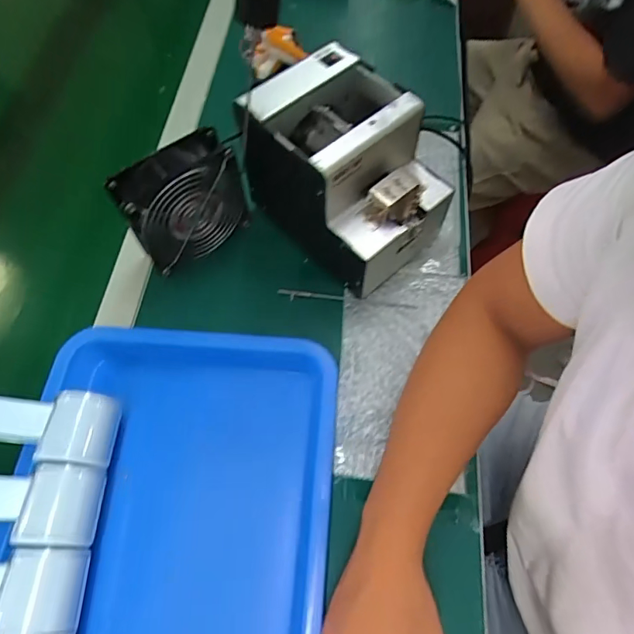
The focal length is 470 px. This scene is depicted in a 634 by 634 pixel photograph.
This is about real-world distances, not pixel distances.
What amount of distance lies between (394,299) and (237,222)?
19.0 centimetres

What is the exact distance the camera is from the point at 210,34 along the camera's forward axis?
0.637m

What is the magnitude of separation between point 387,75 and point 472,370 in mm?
715

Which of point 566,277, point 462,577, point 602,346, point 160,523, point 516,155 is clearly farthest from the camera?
point 516,155

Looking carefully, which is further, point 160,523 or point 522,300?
point 160,523

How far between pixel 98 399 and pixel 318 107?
325 mm

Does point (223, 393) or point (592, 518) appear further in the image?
point (223, 393)

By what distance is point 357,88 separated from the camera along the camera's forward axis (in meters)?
0.449

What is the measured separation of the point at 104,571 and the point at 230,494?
0.120 meters

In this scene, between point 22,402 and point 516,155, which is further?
point 516,155

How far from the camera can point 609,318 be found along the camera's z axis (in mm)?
287

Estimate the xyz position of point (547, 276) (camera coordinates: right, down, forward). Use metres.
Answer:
(0.171, -0.030, 0.346)

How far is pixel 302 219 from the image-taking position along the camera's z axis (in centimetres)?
46.8

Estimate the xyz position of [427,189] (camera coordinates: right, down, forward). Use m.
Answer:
(0.107, -0.123, 0.451)

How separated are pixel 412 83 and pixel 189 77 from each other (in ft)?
1.457

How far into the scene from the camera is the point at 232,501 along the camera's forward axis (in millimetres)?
446

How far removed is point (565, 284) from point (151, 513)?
1.307 feet

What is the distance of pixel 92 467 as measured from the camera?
1.243 feet

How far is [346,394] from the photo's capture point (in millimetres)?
434

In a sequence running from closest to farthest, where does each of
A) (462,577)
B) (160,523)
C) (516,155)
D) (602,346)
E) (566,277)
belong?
1. (602,346)
2. (566,277)
3. (462,577)
4. (160,523)
5. (516,155)

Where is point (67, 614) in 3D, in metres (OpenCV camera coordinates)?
(-0.178, 0.212, 0.333)

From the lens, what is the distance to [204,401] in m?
0.447

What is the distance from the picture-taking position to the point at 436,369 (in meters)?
0.388
